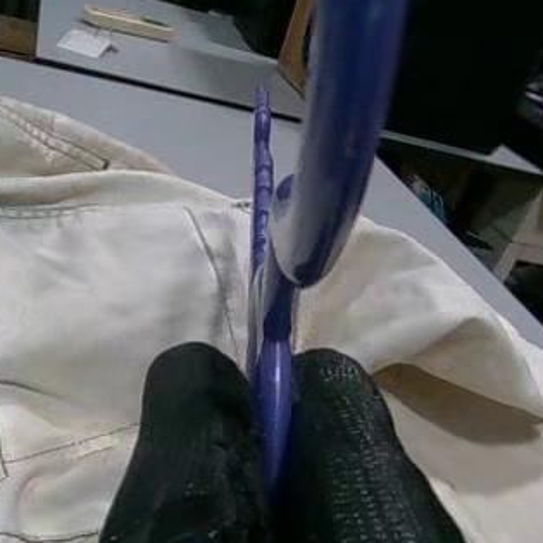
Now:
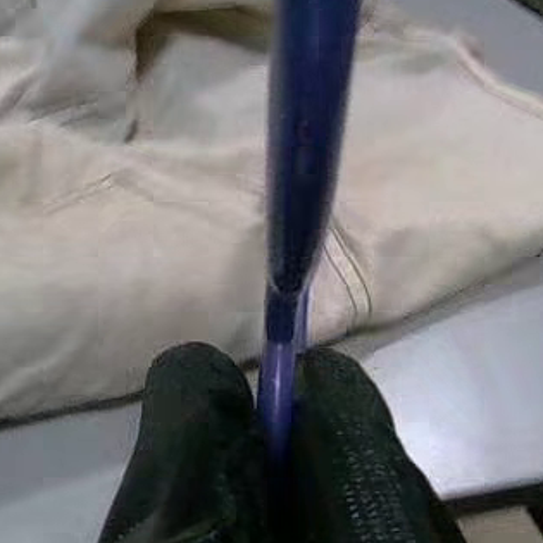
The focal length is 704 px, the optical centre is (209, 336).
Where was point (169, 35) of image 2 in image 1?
hidden
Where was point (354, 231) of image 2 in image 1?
hidden
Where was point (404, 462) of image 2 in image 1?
on the gripper
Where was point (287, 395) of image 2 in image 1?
on the gripper
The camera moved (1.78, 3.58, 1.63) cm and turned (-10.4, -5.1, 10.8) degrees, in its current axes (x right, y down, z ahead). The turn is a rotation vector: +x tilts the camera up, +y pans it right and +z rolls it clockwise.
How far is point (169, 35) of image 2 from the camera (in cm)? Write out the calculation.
Match in image 1: hidden, so can't triangulate
Depth by eye ≈ 34.1 cm
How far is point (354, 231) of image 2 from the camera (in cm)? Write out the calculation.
Match in image 1: hidden, so can't triangulate
Depth by eye ≈ 24.2 cm
